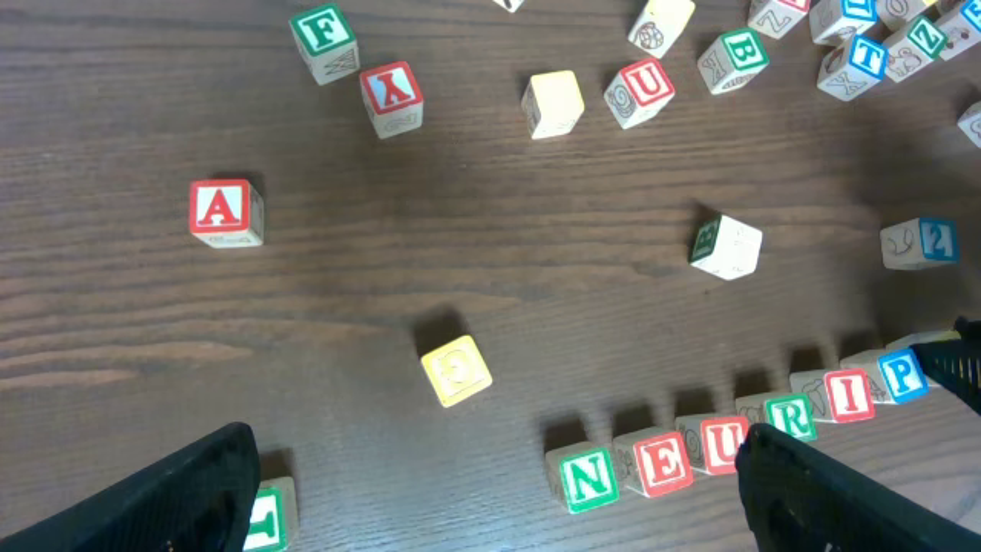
Before grasping the blue-faced cube seen at (853, 66), should you move the gripper right? (Y/N)

Y.

What vertical correction in the tool frame aligns the tool tip with the blue-faced cube seen at (853, 66)?

5.1 cm up.

Would the gripper still be short of the yellow-faced cube seen at (457, 373) after advancing 19 cm in the direction it points? (Y/N)

N.

What lateral correction lines the TCP up with the pale cube seen at (730, 239)?

15.0 cm right.

Compute the distance along the gripper's forward axis from the finger tips to the pale cube seen at (730, 239).

22.3 cm.

